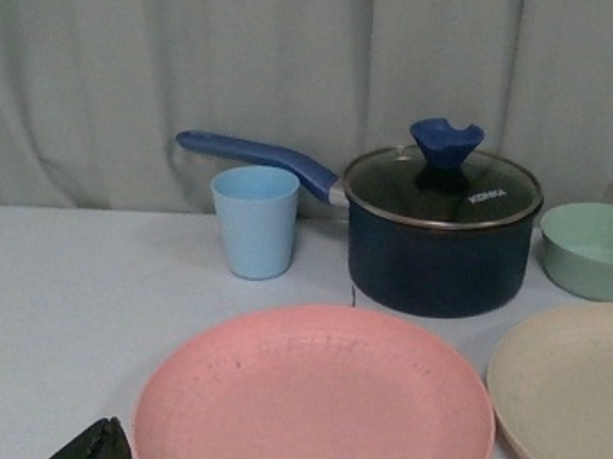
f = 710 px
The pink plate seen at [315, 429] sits 38 centimeters from the gripper's fingertips.
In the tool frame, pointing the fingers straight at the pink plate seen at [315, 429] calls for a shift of 2 centimeters to the left and 25 centimeters down.
